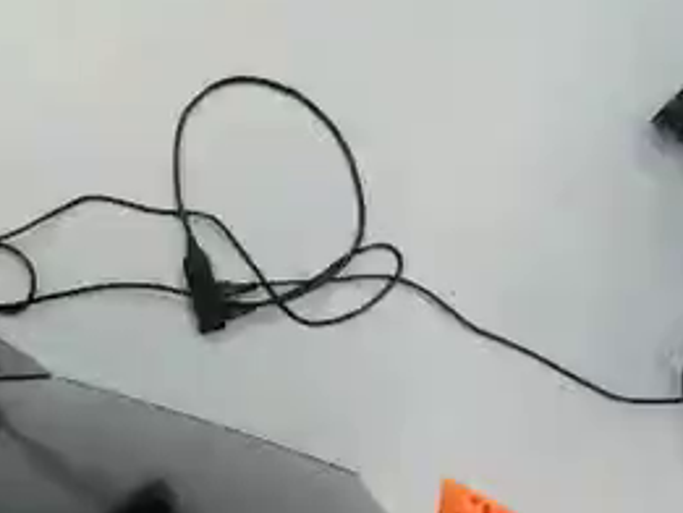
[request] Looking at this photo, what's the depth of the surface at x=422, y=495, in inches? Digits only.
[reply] 36.2
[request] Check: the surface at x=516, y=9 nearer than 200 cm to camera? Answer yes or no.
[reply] yes
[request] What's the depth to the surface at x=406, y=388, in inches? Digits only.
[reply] 37.2
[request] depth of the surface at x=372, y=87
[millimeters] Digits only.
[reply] 1015
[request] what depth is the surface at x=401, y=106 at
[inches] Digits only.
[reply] 40.0
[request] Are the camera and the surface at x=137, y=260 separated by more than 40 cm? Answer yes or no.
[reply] yes
